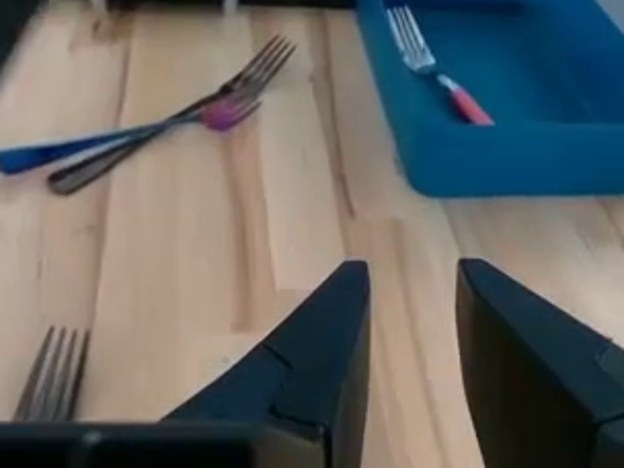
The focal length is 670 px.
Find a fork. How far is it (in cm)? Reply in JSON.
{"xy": [48, 399], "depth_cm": 29.8}
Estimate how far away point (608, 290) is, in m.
0.40
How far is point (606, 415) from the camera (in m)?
0.06
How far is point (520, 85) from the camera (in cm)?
54.9
